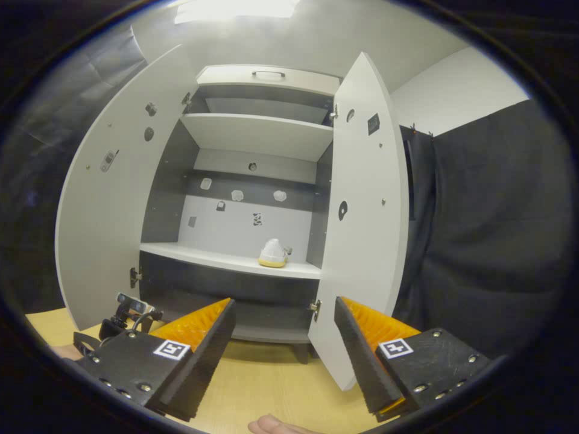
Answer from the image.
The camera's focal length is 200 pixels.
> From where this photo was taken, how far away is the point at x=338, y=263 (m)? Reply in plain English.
From the lens, the point at x=338, y=263 is about 0.350 m away.
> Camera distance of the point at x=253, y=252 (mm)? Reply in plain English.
The point at x=253, y=252 lies at roughly 707 mm from the camera.
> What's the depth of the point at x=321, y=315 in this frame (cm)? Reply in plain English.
The point at x=321, y=315 sits 36.3 cm from the camera.
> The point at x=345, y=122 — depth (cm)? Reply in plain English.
From the viewpoint of this photo, the point at x=345, y=122 is 41.0 cm away.
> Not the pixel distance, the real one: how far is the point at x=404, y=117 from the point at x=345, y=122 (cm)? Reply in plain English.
Going straight from the point at x=404, y=117 to the point at x=345, y=122 covers 163.2 cm.
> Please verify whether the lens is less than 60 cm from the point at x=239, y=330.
Yes
